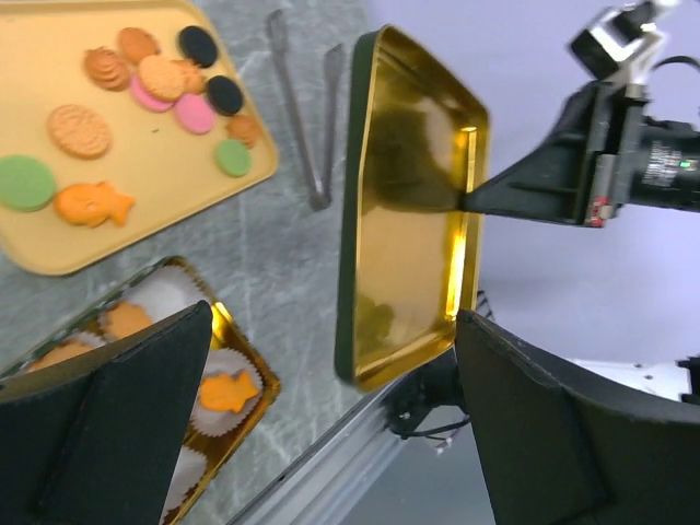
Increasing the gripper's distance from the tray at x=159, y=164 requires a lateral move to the right.
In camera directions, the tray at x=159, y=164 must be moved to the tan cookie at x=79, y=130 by 5 centimeters left, 2 centimeters up and 6 centimeters back.
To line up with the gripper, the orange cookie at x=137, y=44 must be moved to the right in this image.
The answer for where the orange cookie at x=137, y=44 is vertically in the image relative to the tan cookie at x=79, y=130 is up.
